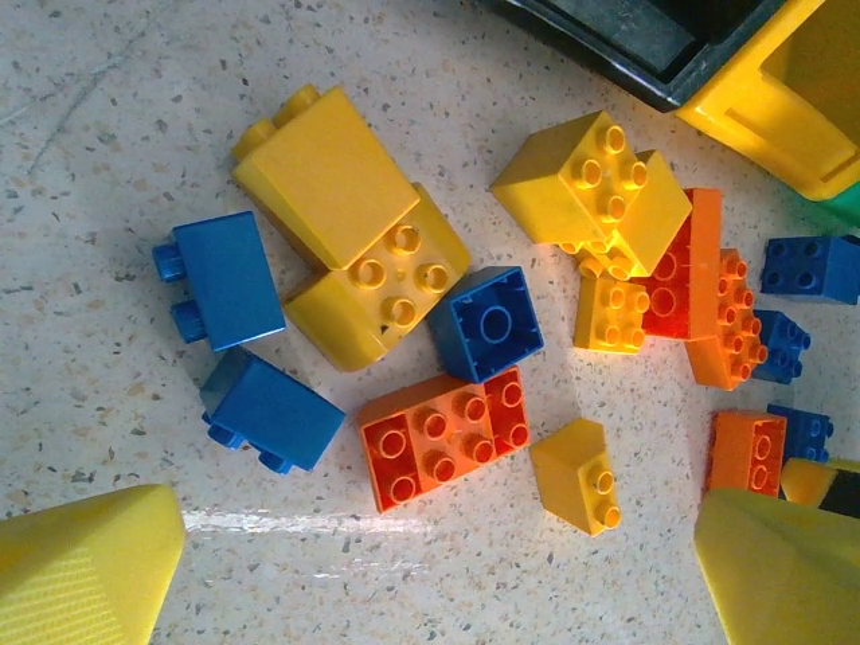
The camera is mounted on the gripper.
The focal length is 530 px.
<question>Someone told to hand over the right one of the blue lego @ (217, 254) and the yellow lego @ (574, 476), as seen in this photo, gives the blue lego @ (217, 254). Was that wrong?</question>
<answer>yes</answer>
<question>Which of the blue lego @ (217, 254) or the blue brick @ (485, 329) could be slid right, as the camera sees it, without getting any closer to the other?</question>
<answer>the blue brick</answer>
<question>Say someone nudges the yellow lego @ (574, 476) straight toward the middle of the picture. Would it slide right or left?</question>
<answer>left</answer>
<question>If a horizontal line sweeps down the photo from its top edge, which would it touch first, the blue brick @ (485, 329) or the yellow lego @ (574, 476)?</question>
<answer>the blue brick</answer>
